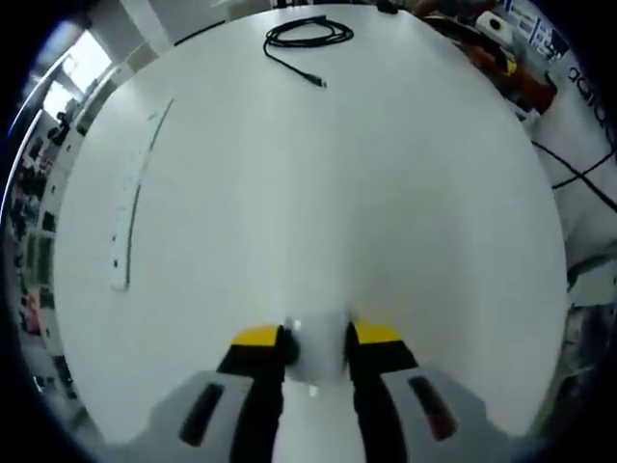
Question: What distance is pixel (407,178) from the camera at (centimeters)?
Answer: 15.3 centimeters

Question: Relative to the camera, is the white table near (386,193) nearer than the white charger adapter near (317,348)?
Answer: no

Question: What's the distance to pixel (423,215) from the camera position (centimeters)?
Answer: 14.4 centimeters

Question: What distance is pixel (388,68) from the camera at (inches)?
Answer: 7.7 inches

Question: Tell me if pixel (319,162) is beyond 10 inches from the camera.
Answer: no

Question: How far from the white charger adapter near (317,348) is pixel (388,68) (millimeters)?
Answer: 314 millimeters

